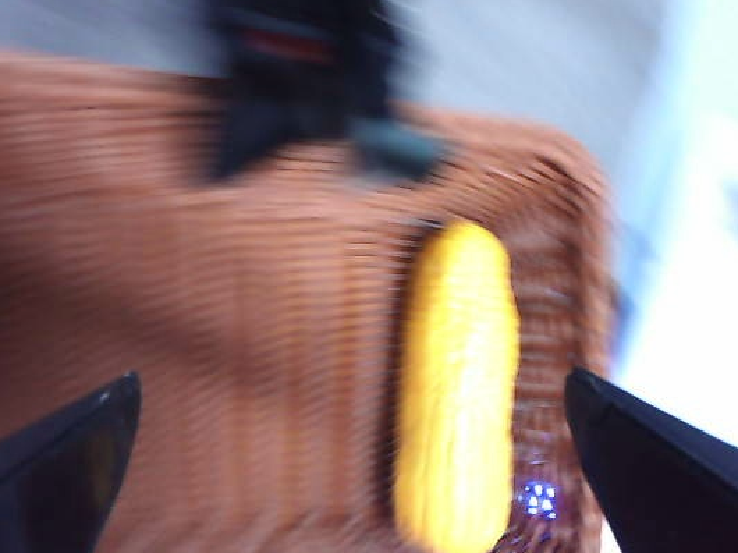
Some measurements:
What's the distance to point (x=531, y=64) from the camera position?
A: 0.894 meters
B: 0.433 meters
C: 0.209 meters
B
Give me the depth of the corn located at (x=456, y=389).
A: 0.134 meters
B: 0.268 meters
B
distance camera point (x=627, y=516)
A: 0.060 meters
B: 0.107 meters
B
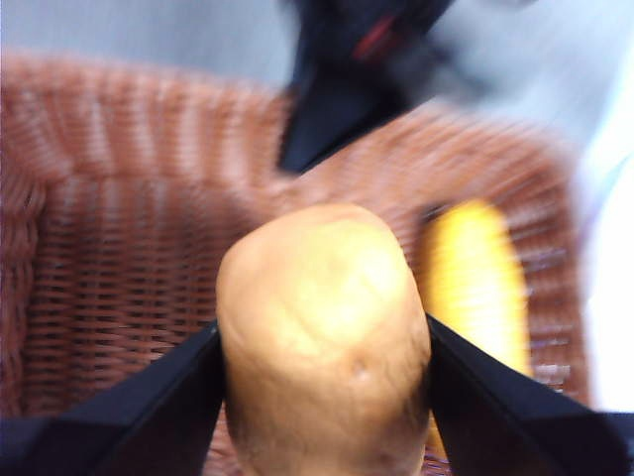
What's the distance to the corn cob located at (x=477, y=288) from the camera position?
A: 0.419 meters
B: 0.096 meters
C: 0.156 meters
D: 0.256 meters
D
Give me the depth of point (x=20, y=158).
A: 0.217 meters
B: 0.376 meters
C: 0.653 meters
A
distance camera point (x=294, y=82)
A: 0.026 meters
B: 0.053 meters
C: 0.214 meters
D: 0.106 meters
C
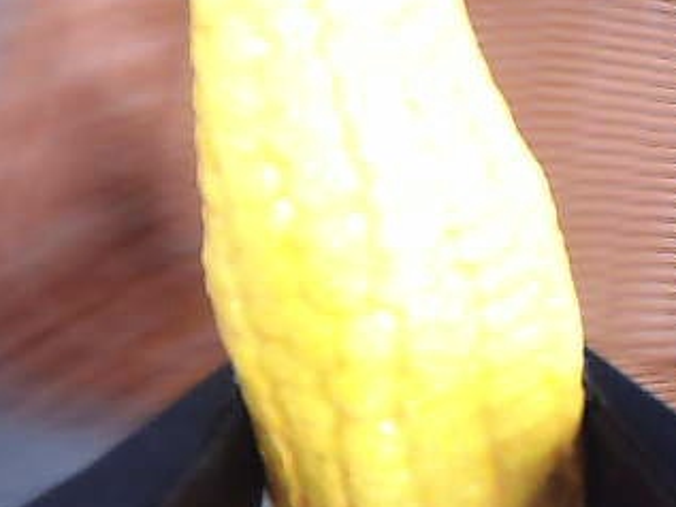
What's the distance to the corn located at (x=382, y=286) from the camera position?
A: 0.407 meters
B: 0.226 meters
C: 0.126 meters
C
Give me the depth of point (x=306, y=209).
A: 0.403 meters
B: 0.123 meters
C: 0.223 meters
B
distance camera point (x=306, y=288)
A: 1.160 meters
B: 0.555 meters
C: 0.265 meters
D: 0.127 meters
D
